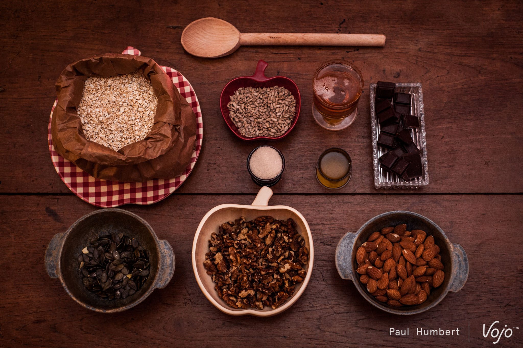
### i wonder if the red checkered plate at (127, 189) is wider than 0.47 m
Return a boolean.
False

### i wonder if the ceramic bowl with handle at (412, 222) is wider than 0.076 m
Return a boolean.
True

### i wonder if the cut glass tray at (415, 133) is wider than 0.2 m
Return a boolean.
False

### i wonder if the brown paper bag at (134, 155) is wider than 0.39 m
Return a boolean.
False

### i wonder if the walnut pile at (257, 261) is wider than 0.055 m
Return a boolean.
True

